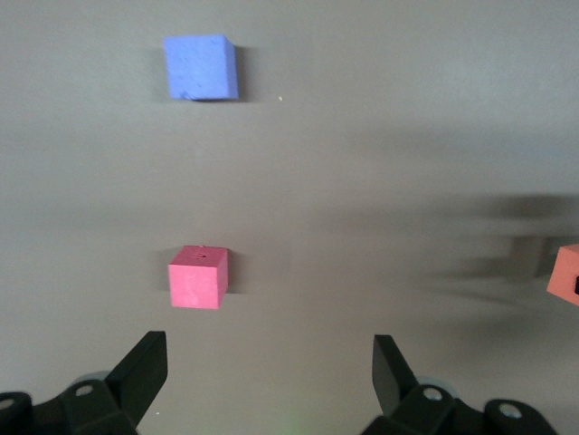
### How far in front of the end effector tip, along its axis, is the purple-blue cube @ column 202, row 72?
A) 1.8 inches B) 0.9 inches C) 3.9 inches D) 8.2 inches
D

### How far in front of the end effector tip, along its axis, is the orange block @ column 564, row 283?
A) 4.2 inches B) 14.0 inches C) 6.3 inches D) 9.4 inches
D

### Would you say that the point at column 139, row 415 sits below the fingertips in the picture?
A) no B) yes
B

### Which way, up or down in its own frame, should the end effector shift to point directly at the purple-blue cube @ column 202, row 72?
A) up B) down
A

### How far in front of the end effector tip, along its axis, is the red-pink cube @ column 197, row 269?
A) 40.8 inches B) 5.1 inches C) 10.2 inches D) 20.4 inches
C

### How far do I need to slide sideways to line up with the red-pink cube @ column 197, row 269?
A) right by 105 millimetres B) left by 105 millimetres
B

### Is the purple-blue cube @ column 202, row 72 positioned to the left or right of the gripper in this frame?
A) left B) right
A

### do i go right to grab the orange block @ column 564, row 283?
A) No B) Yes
B

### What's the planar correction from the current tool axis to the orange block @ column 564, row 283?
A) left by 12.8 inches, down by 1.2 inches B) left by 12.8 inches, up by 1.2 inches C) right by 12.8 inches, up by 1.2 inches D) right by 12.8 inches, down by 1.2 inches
D

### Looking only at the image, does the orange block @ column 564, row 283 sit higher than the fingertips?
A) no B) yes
B

